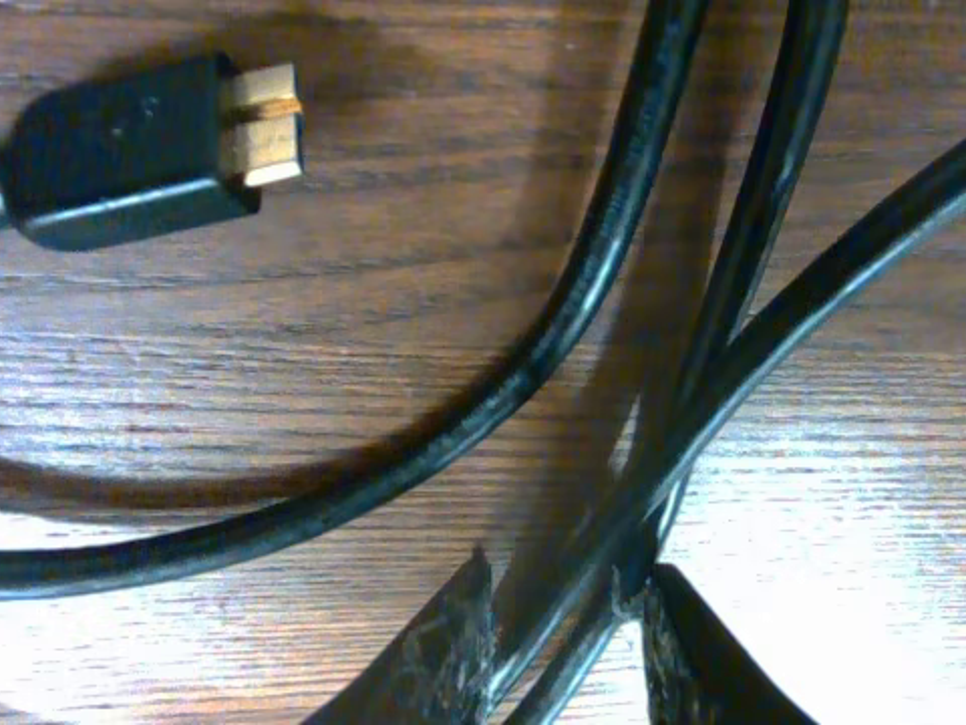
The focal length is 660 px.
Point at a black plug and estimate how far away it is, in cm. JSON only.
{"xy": [143, 154], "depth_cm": 6.3}
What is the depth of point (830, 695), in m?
0.119
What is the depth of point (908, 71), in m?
0.081
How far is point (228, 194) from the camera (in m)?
0.065
